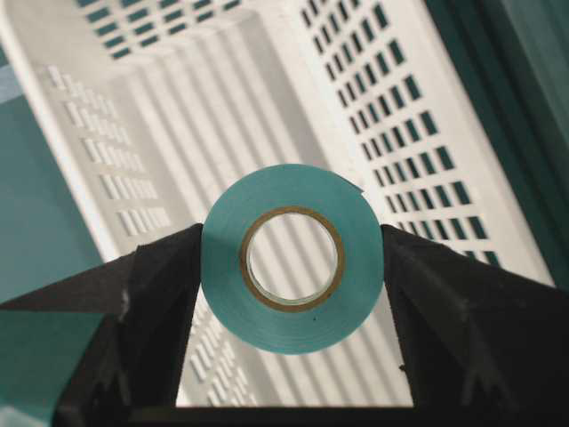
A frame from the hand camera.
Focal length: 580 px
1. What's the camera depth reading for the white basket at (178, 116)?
Roughly 320 millimetres from the viewpoint.
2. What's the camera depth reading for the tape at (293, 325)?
Roughly 157 millimetres from the viewpoint.
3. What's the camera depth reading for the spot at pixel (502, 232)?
Roughly 219 millimetres from the viewpoint.
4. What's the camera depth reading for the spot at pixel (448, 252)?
Roughly 126 millimetres from the viewpoint.
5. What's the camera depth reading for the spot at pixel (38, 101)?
Roughly 199 millimetres from the viewpoint.
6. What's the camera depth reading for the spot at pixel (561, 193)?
Roughly 339 millimetres from the viewpoint.
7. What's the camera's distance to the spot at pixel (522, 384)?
Maybe 79 millimetres.
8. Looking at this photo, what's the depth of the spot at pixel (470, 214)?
Estimated at 234 millimetres.
